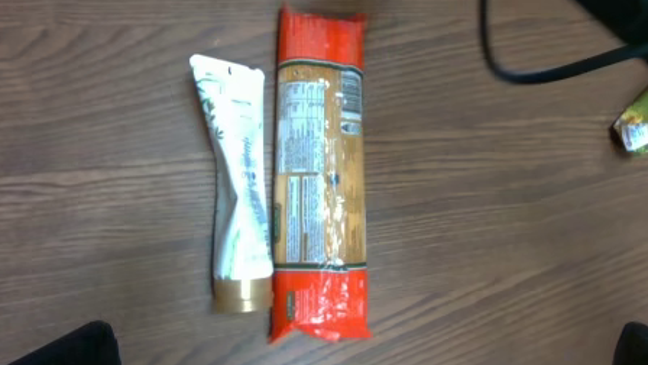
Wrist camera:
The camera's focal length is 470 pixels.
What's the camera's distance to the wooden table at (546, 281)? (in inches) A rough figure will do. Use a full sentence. Along the camera's viewing axis, the wooden table at (546, 281) is 19 in out.
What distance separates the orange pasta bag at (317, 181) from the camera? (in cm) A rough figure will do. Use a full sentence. The orange pasta bag at (317, 181) appears at a camera distance of 41 cm.
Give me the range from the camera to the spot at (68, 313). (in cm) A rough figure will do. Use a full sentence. Along the camera's viewing axis, the spot at (68, 313) is 39 cm out.
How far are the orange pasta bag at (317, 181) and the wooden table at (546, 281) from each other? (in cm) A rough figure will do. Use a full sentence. The vector from the orange pasta bag at (317, 181) to the wooden table at (546, 281) has a length of 28 cm.
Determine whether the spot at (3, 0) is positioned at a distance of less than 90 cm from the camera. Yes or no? yes
